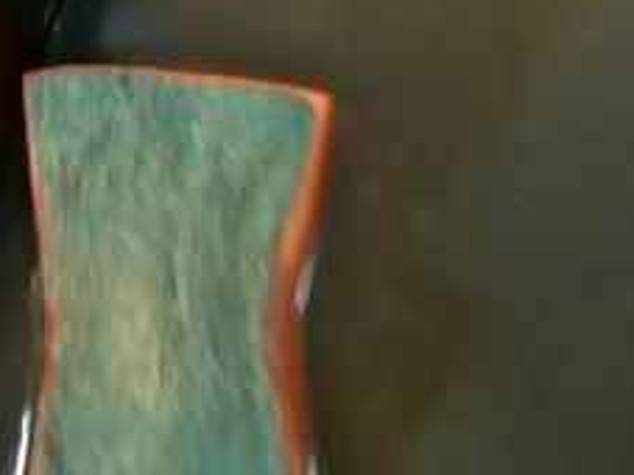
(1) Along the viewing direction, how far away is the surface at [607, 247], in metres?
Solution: That's 0.188 m.
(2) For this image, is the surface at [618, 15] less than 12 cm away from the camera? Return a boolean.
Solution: false
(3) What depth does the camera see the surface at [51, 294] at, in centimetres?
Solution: Maybe 15.8 cm.
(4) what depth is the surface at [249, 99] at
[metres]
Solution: The camera is 0.157 m from the surface at [249, 99].
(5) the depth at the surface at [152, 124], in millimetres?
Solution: Somewhere near 156 mm.
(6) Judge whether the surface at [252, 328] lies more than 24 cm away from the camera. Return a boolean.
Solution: false
